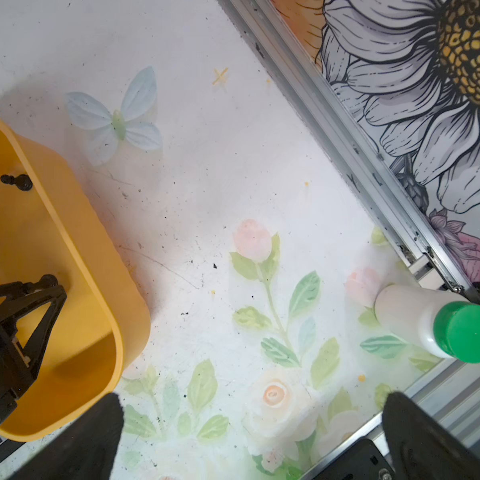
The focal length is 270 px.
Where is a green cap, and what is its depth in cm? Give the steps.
Pixel: (467, 327)
Opposite edges: (458, 358), (476, 304)
Span in the image = sqrt((476 - 458)**2 + (358 - 304)**2) = 57 px
Physical span ~ 3.8 cm
Depth = focal length * physical span / span in the image = 270 * 3.8 / 57 = 18.0 cm
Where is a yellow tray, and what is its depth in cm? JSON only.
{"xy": [13, 235], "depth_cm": 29.5}
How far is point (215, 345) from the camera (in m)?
0.30
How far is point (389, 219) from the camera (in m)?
0.31
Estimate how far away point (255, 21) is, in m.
0.33
